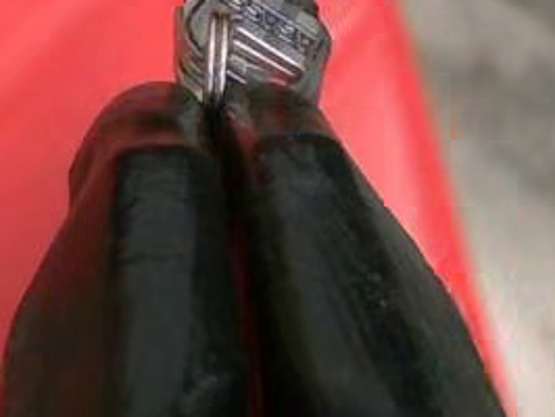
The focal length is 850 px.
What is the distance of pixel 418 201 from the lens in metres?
0.163

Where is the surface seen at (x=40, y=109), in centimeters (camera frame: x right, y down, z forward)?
(-4.6, -1.9, 15.5)

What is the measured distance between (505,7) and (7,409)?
0.750 metres

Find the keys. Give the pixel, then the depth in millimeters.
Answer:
(251, 3), 100 millimeters

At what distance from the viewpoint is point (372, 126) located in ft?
0.542

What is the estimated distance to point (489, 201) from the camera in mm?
676

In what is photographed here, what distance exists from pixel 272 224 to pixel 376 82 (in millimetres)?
107

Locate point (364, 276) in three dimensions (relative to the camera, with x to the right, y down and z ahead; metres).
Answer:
(0.006, 0.005, 0.063)

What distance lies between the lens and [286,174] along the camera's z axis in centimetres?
7.1

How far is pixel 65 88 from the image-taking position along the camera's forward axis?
158mm

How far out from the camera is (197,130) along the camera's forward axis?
81 mm

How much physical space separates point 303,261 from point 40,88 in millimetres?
108

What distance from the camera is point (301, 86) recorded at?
0.101 metres

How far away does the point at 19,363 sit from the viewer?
62 mm
